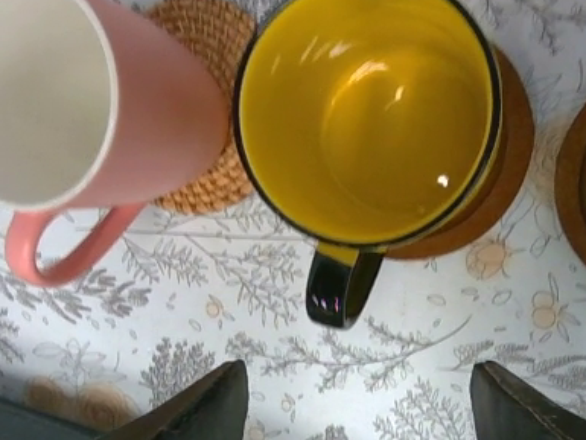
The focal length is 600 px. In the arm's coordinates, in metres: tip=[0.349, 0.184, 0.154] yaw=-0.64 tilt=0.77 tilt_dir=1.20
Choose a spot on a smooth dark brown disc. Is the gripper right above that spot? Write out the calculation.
Smooth dark brown disc: pixel (516, 111)
Going straight down, the gripper lands at: (436, 299)
Offset right in the image ~ 0.035 m
Offset up in the image ~ 0.085 m
Image right, in the arm's axes = (cos(yaw), sin(yaw)) = (cos(-0.64), sin(-0.64)) = (0.802, -0.597)
Image up, in the arm's axes = (-sin(yaw), cos(yaw)) = (0.597, 0.802)
Move = offset right * image right + offset up * image up = 0.035 * (0.802, -0.597) + 0.085 * (0.597, 0.802) = (0.079, 0.047) m
New position = tip + move = (0.349, 0.184) + (0.079, 0.047) = (0.428, 0.231) m
Length of the move = sqrt(0.079**2 + 0.047**2) = 0.092 m
Lined up (within 0.02 m)? 0.092 >= 0.02, so no
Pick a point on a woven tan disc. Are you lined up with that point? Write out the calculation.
Woven tan disc: pixel (212, 35)
Going straight down, the gripper lands at: (436, 299)
Offset right in the image ~ -0.110 m
Offset up in the image ~ 0.128 m
Image right, in the arm's axes = (cos(yaw), sin(yaw)) = (cos(-0.64), sin(-0.64)) = (0.802, -0.597)
Image up, in the arm's axes = (-sin(yaw), cos(yaw)) = (0.597, 0.802)
Move = offset right * image right + offset up * image up = -0.110 * (0.802, -0.597) + 0.128 * (0.597, 0.802) = (-0.012, 0.168) m
New position = tip + move = (0.349, 0.184) + (-0.012, 0.168) = (0.337, 0.352) m
Length of the move = sqrt((-0.012)**2 + 0.168**2) = 0.168 m
Lined up (within 0.02 m)? 0.168 >= 0.02, so no
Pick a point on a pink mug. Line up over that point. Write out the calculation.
Pink mug: pixel (22, 89)
Going straight down, the gripper lands at: (436, 299)
Offset right in the image ~ -0.155 m
Offset up in the image ~ 0.091 m
Image right, in the arm's axes = (cos(yaw), sin(yaw)) = (cos(-0.64), sin(-0.64)) = (0.802, -0.597)
Image up, in the arm's axes = (-sin(yaw), cos(yaw)) = (0.597, 0.802)
Move = offset right * image right + offset up * image up = -0.155 * (0.802, -0.597) + 0.091 * (0.597, 0.802) = (-0.070, 0.166) m
New position = tip + move = (0.349, 0.184) + (-0.070, 0.166) = (0.279, 0.350) m
Length of the move = sqrt((-0.070)**2 + 0.166**2) = 0.180 m
Lined up before the move (within 0.02 m)? 0.180 >= 0.02, so no
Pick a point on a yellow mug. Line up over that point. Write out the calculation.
Yellow mug: pixel (369, 104)
Going straight down, the gripper lands at: (436, 299)
Offset right in the image ~ -0.030 m
Offset up in the image ~ 0.090 m
Image right, in the arm's axes = (cos(yaw), sin(yaw)) = (cos(-0.64), sin(-0.64)) = (0.802, -0.597)
Image up, in the arm's axes = (-sin(yaw), cos(yaw)) = (0.597, 0.802)
Move = offset right * image right + offset up * image up = -0.030 * (0.802, -0.597) + 0.090 * (0.597, 0.802) = (0.030, 0.090) m
New position = tip + move = (0.349, 0.184) + (0.030, 0.090) = (0.379, 0.274) m
Length of the move = sqrt(0.030**2 + 0.090**2) = 0.095 m
Lined up before the move (within 0.02 m)? 0.095 >= 0.02, so no
